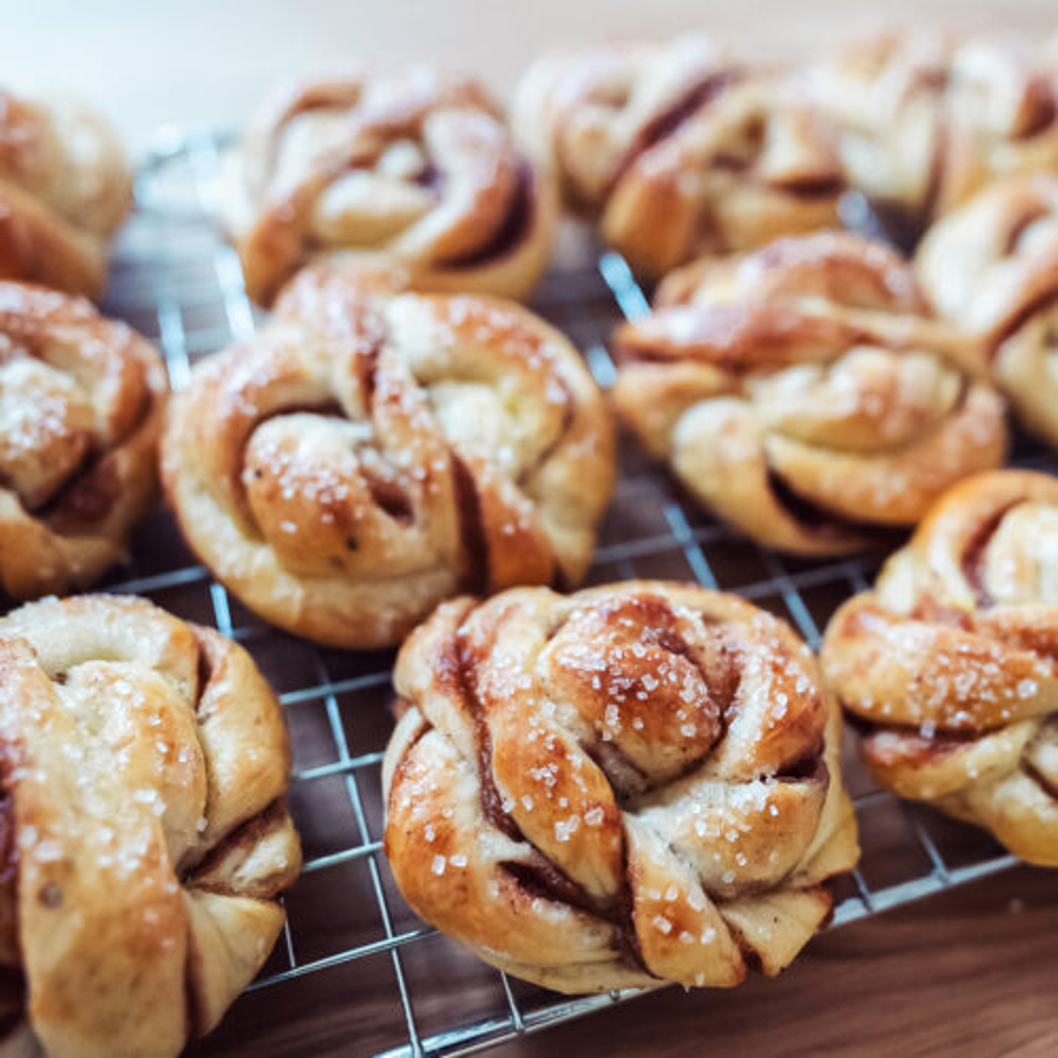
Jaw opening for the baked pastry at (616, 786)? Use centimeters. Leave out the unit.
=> 8.7
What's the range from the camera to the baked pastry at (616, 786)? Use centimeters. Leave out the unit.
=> 31.0
